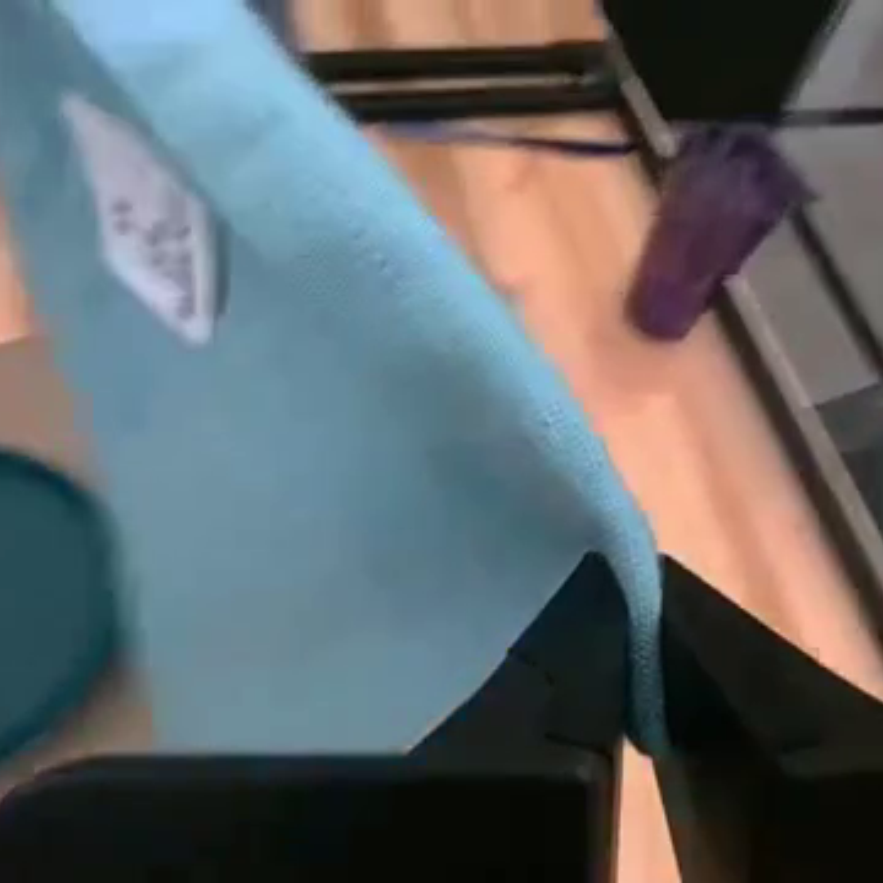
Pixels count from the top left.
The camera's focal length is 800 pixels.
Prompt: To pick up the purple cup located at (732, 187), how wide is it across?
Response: 7.6cm

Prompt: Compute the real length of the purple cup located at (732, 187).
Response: 15.6cm

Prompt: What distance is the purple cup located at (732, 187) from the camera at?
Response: 54.0cm

